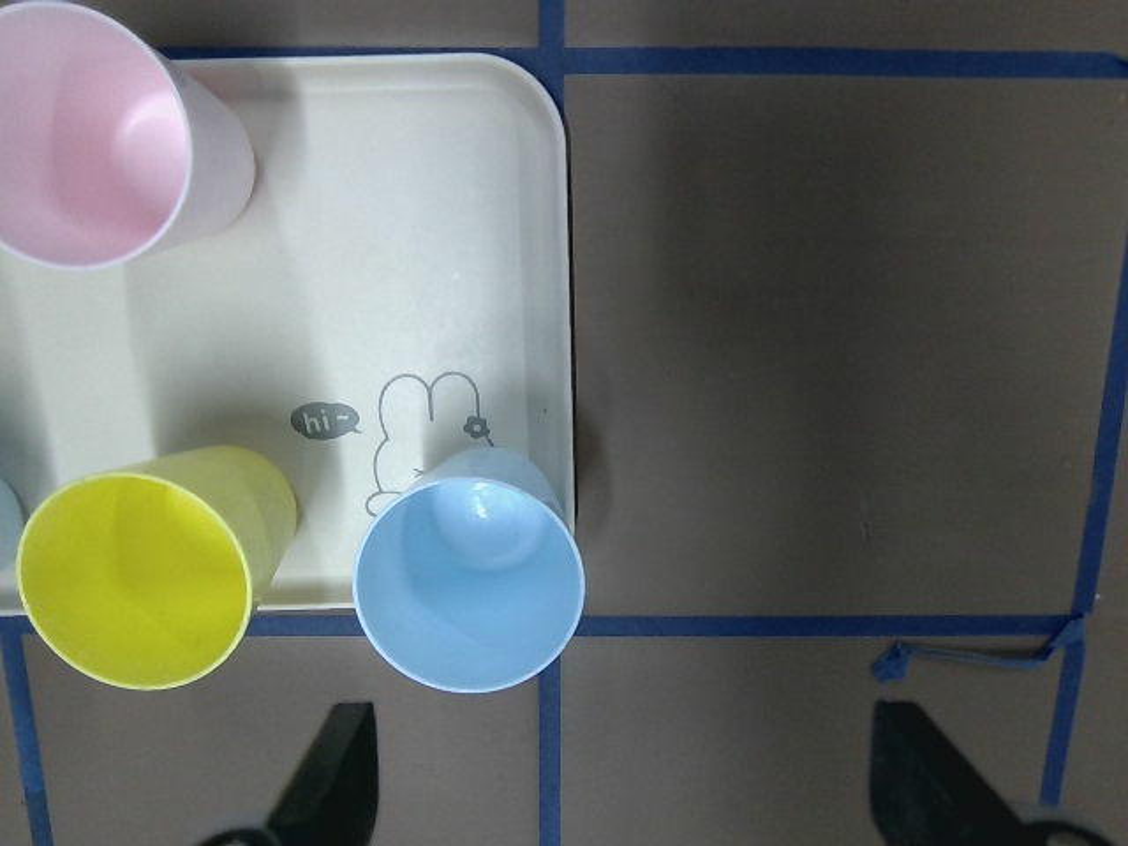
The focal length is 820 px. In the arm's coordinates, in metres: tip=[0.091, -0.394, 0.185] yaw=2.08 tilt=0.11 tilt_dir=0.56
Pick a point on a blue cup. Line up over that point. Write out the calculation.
Blue cup: at (467, 580)
Where the gripper would land: (595, 467)
Gap right in the image ≈ -0.051 m
Gap up in the image ≈ -0.038 m
Image right, in the arm's axes = (cos(yaw), sin(yaw)) = (cos(2.08), sin(2.08)) = (-0.487, 0.873)
Image up, in the arm's axes = (-sin(yaw), cos(yaw)) = (-0.873, -0.487)
Move = gap right · image right + gap up · image up = -0.051 · (-0.487, 0.873) + (-0.038) · (-0.873, -0.487) = (0.058, -0.026) m
Target = tip + move = (0.091, -0.394) + (0.058, -0.026) = (0.149, -0.420) m
Length of the move = √(0.058² + (-0.026)²) = 0.064 m
Lined up to begin with (within 0.02 m)? 0.064 ≥ 0.02, so no
